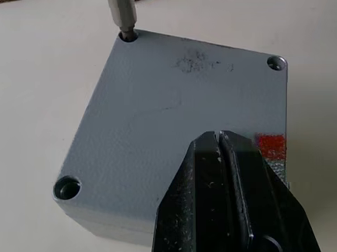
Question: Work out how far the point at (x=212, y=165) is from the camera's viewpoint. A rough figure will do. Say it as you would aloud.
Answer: Seven centimetres.

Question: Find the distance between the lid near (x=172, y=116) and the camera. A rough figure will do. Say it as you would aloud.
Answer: Eleven centimetres.

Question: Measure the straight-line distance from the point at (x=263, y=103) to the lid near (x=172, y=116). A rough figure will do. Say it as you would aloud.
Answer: Three centimetres.

